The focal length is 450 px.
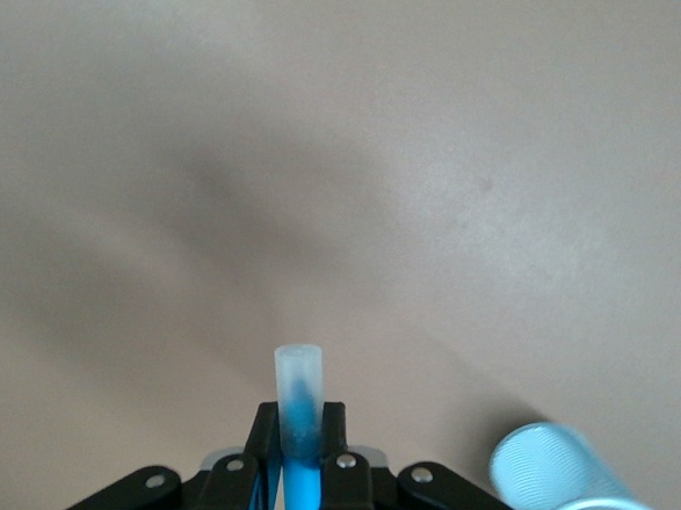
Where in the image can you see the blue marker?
[302,494]

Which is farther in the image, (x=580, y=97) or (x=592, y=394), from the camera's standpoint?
(x=592, y=394)

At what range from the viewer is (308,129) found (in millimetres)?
335

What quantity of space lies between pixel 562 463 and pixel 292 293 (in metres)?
0.228

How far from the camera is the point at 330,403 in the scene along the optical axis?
0.156 meters

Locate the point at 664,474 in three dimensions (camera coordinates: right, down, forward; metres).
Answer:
(0.263, 0.179, 0.364)

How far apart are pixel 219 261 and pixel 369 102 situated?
168mm

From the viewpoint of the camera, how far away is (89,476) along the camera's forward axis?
402 millimetres

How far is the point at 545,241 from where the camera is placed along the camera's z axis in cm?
33.8

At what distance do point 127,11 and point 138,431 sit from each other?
1.128 feet

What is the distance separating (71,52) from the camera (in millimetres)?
336

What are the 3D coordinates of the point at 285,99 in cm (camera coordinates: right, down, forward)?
(-4.0, -11.5, 33.2)

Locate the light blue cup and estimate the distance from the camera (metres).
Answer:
(560, 483), 0.292 metres

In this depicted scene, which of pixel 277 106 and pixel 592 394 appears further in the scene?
pixel 592 394

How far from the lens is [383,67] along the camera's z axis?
32.4cm

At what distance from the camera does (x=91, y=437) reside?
0.394 m

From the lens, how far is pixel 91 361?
0.380 metres

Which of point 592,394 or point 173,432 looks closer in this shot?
point 592,394

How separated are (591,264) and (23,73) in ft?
1.499
